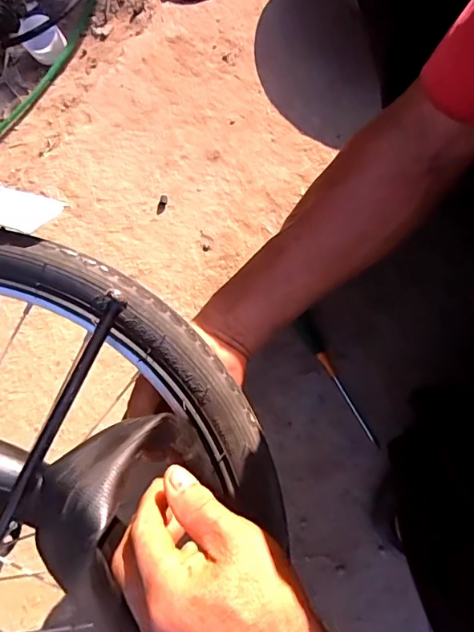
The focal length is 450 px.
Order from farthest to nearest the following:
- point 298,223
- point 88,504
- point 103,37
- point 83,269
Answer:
point 103,37
point 298,223
point 83,269
point 88,504

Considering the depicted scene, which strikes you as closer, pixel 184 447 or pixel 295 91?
pixel 184 447

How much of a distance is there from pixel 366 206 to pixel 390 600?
0.454m

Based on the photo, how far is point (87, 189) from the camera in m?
0.624

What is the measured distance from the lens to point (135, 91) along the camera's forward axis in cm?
63.9

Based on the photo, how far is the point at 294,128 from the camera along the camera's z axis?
2.107 feet

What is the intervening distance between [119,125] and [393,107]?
0.433 metres

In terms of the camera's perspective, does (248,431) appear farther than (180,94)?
No

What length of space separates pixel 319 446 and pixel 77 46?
69.1cm

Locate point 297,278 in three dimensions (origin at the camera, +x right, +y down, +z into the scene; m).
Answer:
(0.053, -0.034, 0.390)

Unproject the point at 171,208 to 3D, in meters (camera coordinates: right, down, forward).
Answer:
(-0.093, -0.154, 0.622)

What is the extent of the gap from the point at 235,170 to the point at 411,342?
13.35 inches

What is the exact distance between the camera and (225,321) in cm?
40.1

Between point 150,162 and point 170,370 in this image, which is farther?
point 150,162

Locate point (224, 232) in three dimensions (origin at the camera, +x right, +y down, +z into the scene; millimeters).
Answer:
(-17, -119, 618)

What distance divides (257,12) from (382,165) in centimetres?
49.0

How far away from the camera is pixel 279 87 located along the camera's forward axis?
2.144 ft

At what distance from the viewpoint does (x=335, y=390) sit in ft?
1.905

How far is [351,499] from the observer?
0.568 meters

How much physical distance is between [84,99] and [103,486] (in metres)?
0.590

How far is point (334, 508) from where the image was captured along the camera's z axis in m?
0.570

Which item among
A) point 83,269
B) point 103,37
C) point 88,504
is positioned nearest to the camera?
point 88,504

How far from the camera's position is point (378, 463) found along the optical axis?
56.7cm
